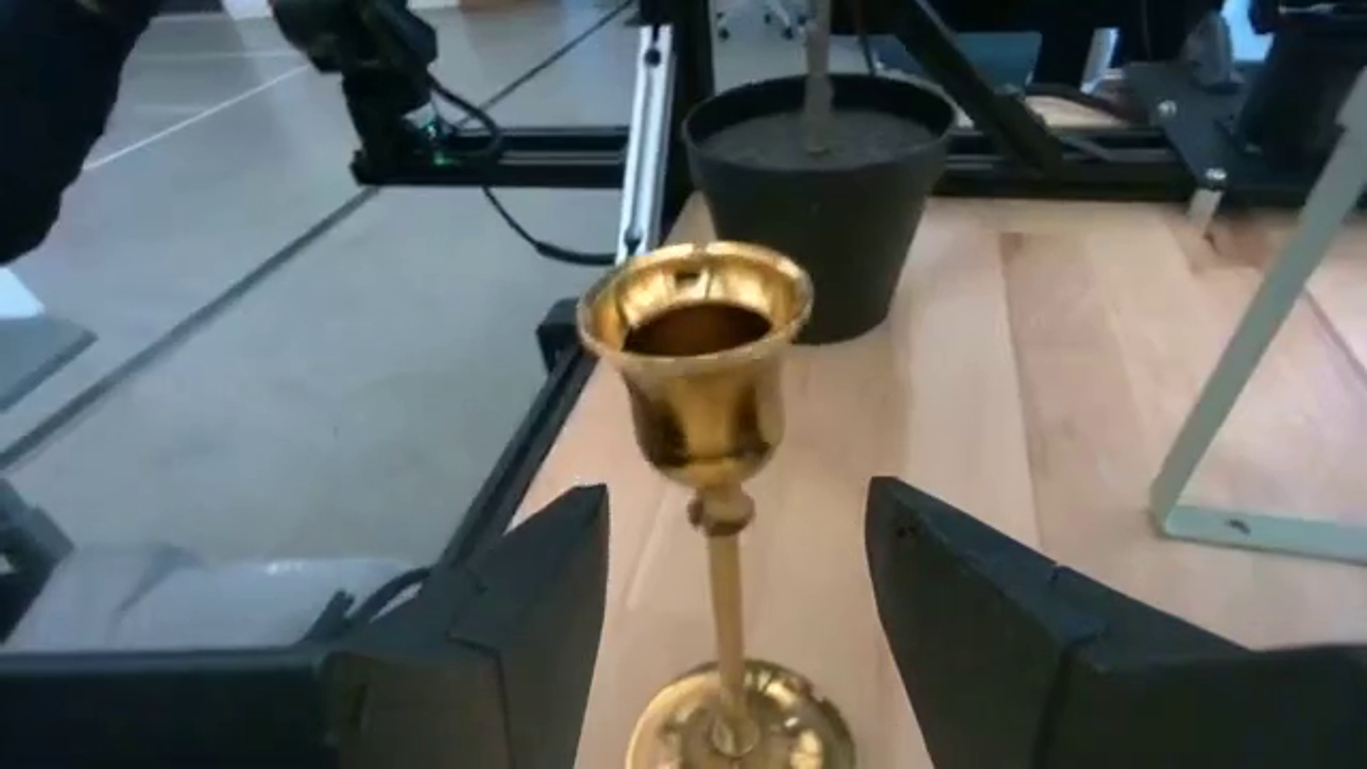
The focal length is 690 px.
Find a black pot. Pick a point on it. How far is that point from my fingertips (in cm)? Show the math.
Where the fingertips would meet: pixel (744, 506), depth: about 10.9 cm
Black pot: pixel (823, 193), depth: about 27.0 cm
Ahead = object depth - fingertip depth = 27.0 - 10.9 = 16.1 cm
Right of the fingertips: about 4.7 cm
Down from the fingertips: about -9.5 cm
Total distance = sqrt(ahead^2 + right^2 + down^2) = sqrt(16.1^2 + 4.7^2 + (-9.5)^2) = 19.3 cm
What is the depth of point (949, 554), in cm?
8.0
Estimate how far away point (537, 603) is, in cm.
6.6
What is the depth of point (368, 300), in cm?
202.9
